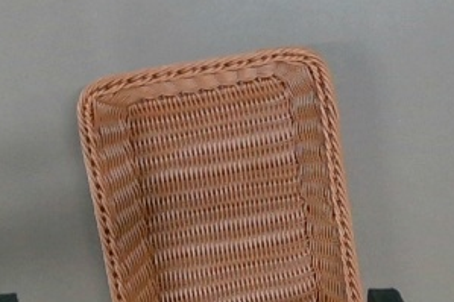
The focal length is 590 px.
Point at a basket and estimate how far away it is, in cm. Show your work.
Position in the image: (216, 154)
Edges: (103, 248), (348, 206)
Span in pixels = sqrt((348 - 103)^2 + (248 - 206)^2) = 249 px
Physical span ≈ 24.2 cm
Depth = focal length * physical span / span in pixels = 590 * 24.2 / 249 = 57.3 cm
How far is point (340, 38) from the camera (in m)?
0.610
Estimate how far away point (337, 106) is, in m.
0.618
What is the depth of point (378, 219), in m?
0.630
